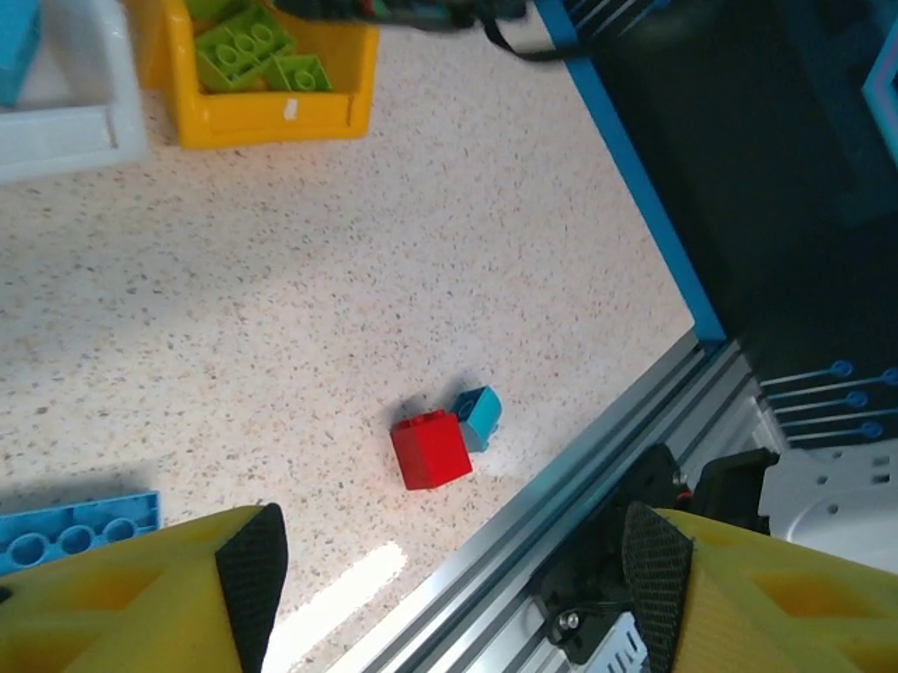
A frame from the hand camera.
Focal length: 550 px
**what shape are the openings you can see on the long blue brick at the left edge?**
round, like circles

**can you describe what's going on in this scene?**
a gripper with yellow fingers and dark ridged pads is held over a pale tabletop with a few toy bricks on it. a yellow bin with green bricks and a white bin sit at the top left. a metal rail runs along the table edge, with a dark area past it.

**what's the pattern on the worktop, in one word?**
speckled

**how far ahead along the gripper direction is the flat blue lego at (77, 527)
No need to be exact. Answer in a sentence.**
The forward distance from the fingertips along the tool axis to the flat blue lego at (77, 527) is 0.10 metres.

